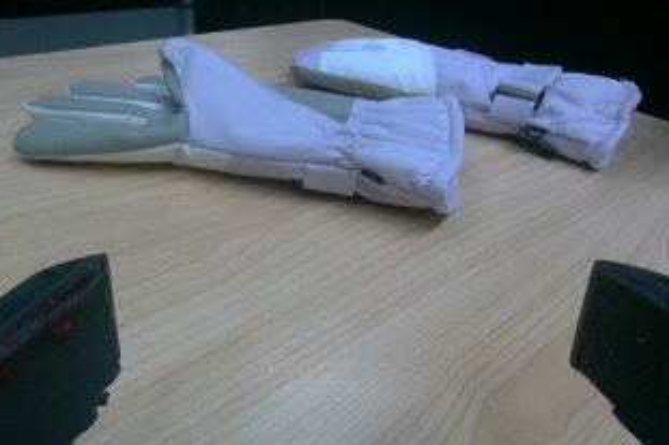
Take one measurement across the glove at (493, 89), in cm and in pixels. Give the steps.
True span ≈ 21.8 cm
Opposite edges: (332, 41), (624, 129)
Span in pixels = √((624 - 332)² + (129 - 41)²) = 305 px
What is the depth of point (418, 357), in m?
0.166
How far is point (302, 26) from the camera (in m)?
0.563
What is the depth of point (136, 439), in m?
0.135
